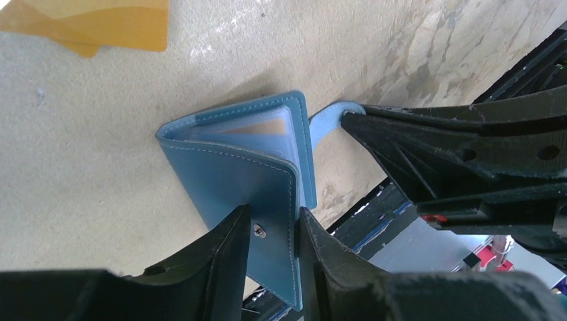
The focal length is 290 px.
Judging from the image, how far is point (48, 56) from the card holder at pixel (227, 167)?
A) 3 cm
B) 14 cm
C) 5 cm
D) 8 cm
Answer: D
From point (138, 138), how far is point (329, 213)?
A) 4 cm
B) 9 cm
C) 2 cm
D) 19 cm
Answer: D
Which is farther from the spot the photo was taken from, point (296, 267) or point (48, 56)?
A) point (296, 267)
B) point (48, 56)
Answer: A
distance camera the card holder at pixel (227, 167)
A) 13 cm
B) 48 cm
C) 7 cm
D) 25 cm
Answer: A
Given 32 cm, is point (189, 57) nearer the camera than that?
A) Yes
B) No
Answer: A
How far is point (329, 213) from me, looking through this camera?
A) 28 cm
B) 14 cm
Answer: A
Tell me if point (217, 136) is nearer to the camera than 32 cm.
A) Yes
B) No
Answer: A
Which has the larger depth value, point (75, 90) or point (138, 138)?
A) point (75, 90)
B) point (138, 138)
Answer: B
